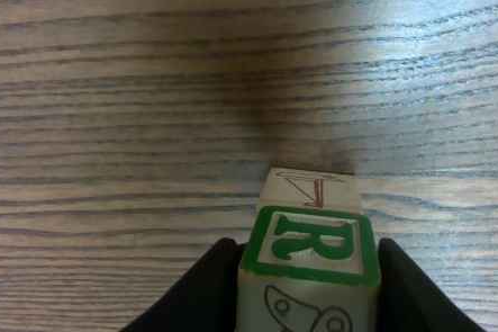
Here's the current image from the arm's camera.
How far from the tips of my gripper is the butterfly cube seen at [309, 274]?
2.0 centimeters

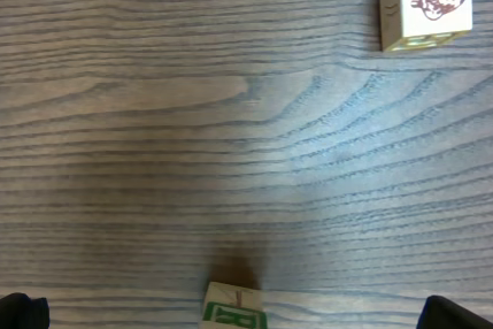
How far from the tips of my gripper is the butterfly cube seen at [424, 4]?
16.5 centimeters

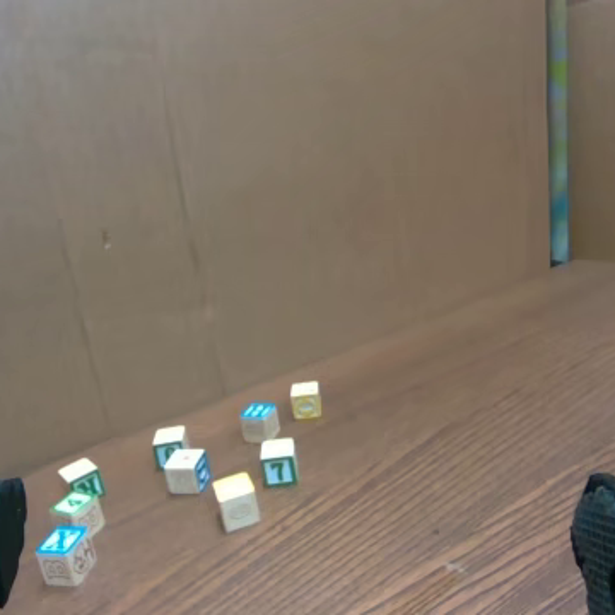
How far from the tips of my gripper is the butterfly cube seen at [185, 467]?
43.5 centimeters

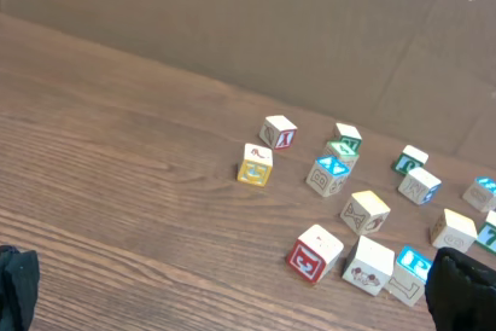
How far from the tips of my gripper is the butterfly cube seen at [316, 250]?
23.4 centimeters

